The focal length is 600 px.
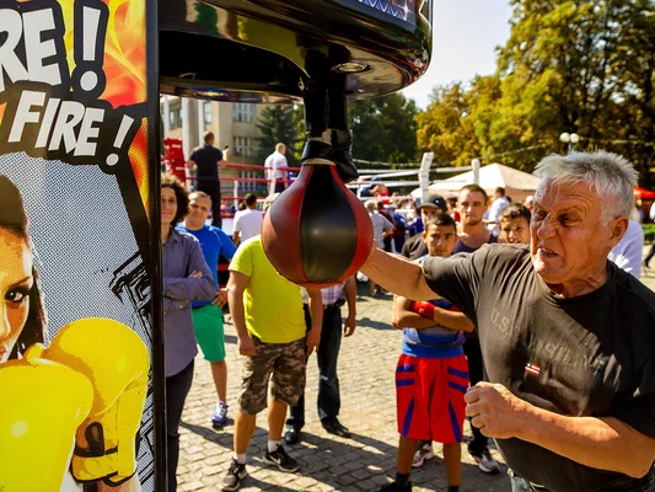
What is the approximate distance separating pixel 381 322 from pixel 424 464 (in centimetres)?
497

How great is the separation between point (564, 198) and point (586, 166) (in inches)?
5.7

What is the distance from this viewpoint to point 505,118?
31301mm

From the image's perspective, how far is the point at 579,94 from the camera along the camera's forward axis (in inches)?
1238

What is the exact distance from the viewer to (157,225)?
3.34 ft

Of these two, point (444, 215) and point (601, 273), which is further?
point (444, 215)

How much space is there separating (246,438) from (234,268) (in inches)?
48.2

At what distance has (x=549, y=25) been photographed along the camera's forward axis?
30206 mm

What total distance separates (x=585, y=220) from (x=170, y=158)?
1044 cm

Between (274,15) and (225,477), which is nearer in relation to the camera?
(274,15)

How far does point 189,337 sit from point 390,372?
3.53 m

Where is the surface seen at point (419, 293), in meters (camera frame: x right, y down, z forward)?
(0.42, 0.22, 2.76)

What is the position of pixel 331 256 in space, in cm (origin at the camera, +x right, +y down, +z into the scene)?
(1, 3, 145)

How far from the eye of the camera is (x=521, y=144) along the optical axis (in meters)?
31.9

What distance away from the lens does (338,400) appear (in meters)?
5.32

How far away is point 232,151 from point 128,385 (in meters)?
56.5

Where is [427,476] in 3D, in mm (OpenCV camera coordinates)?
(736, 1704, 4466)

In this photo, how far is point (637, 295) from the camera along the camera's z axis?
2.09 metres

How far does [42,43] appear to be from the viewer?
34.0 inches

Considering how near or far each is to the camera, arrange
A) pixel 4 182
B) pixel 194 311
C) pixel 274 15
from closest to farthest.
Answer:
1. pixel 4 182
2. pixel 274 15
3. pixel 194 311

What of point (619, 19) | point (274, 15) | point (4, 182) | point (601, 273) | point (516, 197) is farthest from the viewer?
point (619, 19)

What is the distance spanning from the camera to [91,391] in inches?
37.5
